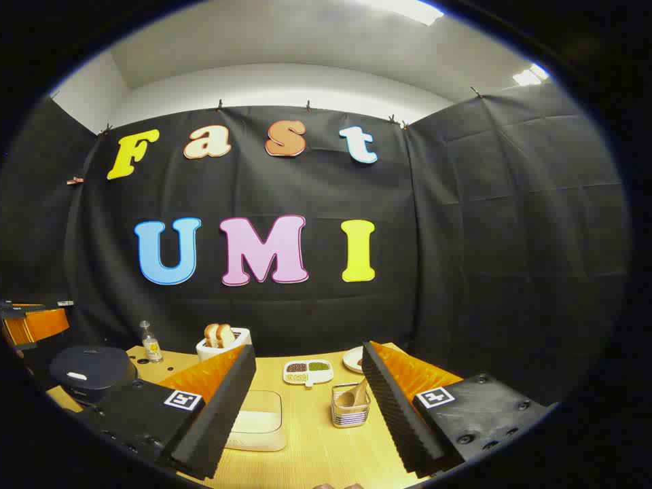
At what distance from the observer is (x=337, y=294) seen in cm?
95.4

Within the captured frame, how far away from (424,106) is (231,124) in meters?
1.787

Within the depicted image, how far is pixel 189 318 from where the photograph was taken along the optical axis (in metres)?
0.722

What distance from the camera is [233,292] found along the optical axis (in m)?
0.803

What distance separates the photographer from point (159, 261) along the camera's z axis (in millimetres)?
700

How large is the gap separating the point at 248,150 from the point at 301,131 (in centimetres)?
32.8

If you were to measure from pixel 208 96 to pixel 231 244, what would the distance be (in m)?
1.034

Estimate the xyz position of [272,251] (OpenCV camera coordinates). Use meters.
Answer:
(-0.221, 0.033, 0.876)

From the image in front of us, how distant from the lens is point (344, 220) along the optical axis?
1019 millimetres

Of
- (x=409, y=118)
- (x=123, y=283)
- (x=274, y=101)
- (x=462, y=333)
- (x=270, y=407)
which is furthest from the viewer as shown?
(x=409, y=118)

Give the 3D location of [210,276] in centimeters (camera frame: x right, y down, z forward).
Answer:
(-45.9, 14.3, 77.8)

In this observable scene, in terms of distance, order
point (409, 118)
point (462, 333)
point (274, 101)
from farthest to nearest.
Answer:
point (409, 118), point (274, 101), point (462, 333)

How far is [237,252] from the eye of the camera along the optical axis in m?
0.823

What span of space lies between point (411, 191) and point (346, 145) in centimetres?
50.0

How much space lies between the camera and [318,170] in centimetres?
101.4

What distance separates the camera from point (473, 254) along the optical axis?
887mm

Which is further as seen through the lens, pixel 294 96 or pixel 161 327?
pixel 294 96

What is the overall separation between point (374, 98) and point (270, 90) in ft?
2.860

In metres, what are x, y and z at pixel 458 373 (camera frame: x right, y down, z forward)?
(0.686, 0.719, 0.748)

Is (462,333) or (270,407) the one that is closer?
(270,407)

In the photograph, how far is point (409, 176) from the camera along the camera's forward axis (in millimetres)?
1263

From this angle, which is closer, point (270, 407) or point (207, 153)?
point (270, 407)

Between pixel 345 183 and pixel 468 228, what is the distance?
2.250ft
